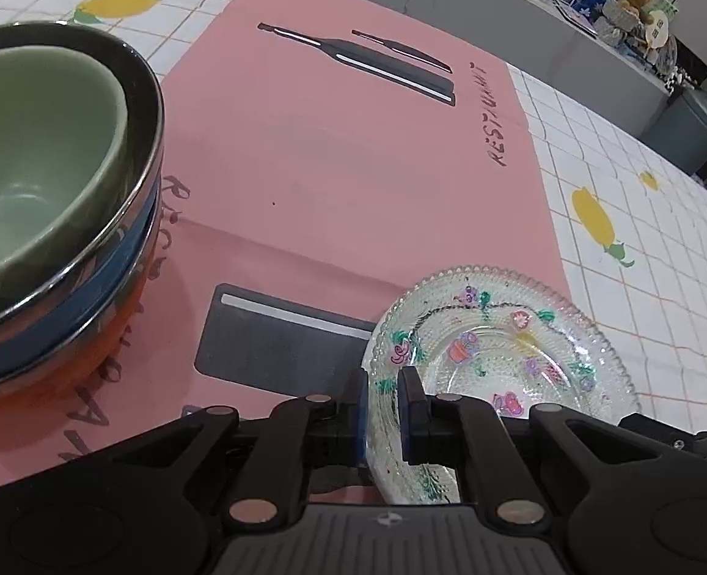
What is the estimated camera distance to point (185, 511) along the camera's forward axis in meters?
0.060

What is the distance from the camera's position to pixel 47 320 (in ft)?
0.277

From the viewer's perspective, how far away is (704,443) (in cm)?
12.8

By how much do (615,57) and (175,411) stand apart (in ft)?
5.360

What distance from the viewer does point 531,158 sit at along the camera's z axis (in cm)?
35.2

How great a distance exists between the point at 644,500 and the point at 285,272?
0.179 m

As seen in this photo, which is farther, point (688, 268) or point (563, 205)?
point (688, 268)

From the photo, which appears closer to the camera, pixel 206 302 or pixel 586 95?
pixel 206 302

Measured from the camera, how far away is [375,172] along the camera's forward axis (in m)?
0.270

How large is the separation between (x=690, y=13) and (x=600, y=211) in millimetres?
1677

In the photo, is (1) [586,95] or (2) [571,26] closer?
(2) [571,26]

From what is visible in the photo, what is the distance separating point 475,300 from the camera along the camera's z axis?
214 mm

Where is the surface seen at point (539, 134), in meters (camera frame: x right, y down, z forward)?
(0.171, -0.141, 0.381)

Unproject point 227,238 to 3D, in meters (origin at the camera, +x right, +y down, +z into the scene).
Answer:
(-0.060, -0.023, 0.210)

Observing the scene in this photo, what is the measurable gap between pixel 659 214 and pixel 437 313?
36.3cm

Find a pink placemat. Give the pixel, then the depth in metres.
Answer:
[338,155], 0.267 metres

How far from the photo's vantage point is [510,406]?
19.3 cm

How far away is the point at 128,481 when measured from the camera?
65 millimetres

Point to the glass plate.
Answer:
(500, 350)
